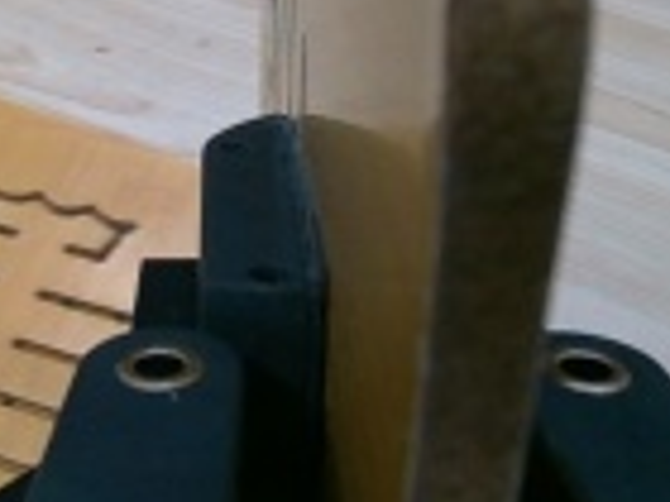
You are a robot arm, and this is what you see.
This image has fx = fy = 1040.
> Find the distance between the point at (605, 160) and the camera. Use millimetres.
297 mm.
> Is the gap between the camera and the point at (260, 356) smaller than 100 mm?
Yes.
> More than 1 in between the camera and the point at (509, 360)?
Yes.
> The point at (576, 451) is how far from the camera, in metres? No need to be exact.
0.07 m.
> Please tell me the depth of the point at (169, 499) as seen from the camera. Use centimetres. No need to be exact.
6 cm.
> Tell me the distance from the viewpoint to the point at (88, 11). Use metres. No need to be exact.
0.34 m.
